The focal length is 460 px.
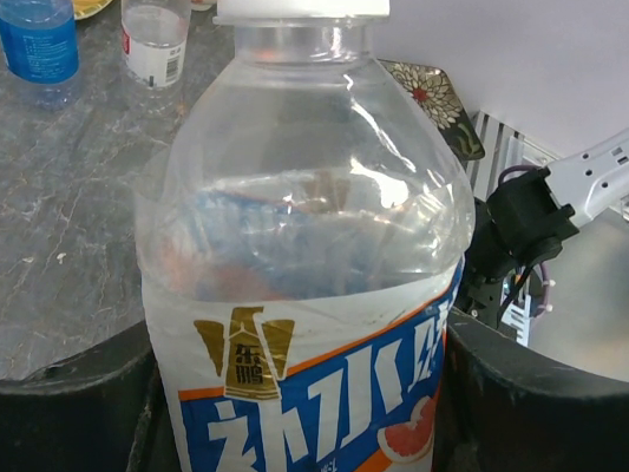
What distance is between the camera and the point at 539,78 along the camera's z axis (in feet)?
2.295

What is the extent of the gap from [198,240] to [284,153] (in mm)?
19

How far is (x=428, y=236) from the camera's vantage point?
76mm

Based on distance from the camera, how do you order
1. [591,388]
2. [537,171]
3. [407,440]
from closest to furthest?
[591,388] → [407,440] → [537,171]

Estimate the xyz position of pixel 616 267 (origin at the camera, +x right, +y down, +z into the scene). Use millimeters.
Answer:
(452, 47, 682)

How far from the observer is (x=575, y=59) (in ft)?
2.168

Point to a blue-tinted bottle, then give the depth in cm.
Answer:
(33,14), 39.5 cm

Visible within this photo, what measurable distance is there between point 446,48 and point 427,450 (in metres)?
0.734

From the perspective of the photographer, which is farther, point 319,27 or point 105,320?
point 105,320

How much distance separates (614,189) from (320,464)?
1.488 ft

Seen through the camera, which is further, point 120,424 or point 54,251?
point 54,251

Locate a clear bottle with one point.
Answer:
(158, 14)

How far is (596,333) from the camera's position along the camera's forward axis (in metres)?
0.598

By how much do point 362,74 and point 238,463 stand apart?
71 millimetres

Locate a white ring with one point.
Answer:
(302,1)

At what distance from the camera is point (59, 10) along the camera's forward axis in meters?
0.408

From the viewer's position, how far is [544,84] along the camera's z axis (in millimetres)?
704

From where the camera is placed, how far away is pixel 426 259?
7.5 centimetres

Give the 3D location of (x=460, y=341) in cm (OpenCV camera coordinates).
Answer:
(2.9, 2.1, 9.2)

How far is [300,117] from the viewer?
7.8 centimetres
